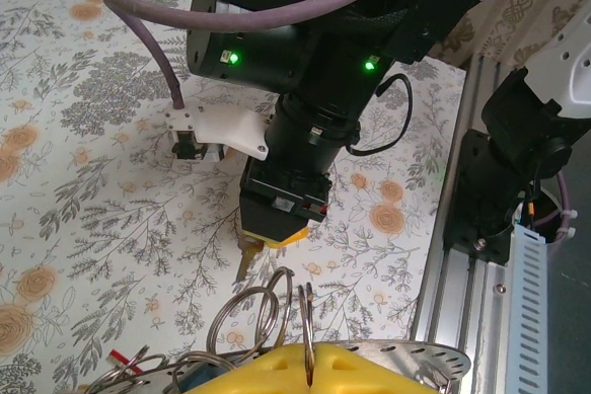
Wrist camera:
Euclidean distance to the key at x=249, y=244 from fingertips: 11.0in
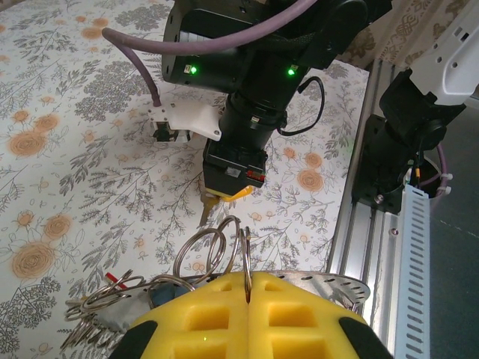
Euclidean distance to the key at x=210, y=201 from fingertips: 11.7in
